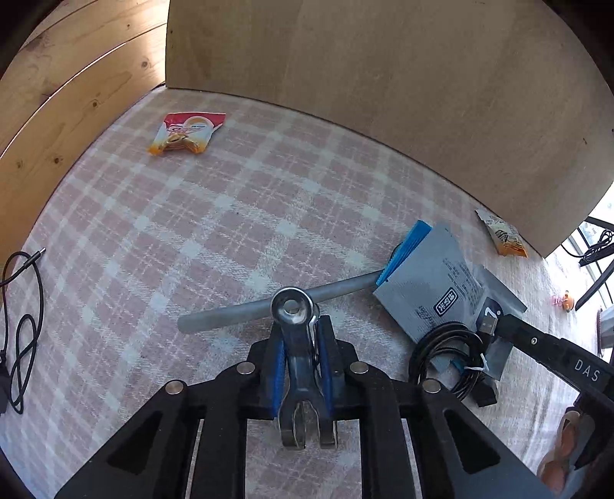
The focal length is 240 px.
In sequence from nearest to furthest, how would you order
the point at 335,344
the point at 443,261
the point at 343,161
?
the point at 335,344 → the point at 443,261 → the point at 343,161

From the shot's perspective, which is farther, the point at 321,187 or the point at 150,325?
the point at 321,187

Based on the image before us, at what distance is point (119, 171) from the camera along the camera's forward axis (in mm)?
149

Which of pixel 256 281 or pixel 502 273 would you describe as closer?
pixel 256 281

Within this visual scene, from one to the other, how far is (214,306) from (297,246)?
2.39 inches

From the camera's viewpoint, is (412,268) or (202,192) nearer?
(412,268)

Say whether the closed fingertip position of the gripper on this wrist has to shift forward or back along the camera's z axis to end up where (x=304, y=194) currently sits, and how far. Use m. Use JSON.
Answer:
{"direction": "forward", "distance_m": 0.029}

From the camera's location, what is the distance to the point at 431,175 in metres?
0.189

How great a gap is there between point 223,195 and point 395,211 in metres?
0.124

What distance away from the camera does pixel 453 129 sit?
0.151 metres

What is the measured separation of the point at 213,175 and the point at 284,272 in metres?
0.090

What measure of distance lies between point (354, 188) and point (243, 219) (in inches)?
3.28

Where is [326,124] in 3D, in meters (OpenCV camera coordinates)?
(0.022, -0.127, 0.194)

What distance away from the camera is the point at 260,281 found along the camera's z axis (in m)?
0.132

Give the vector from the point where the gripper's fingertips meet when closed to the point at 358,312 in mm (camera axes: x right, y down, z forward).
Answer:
(32, -4, 2)

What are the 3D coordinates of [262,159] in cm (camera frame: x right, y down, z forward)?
(-3.1, -7.7, 16.7)

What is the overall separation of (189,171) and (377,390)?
18.0 cm

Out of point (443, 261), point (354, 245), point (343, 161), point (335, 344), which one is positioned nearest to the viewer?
point (335, 344)

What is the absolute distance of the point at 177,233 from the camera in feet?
0.445

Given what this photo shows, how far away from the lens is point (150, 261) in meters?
0.126

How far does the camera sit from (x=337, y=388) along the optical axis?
2.80 inches

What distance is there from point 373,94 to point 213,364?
230 millimetres

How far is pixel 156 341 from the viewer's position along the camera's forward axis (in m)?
0.110

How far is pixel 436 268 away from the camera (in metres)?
0.124

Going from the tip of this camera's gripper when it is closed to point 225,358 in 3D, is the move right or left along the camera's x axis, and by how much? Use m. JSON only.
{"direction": "left", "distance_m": 0.041}

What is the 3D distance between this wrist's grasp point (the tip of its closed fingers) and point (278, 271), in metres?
0.032

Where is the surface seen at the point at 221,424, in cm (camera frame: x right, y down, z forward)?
(-2.2, 4.5, 5.0)
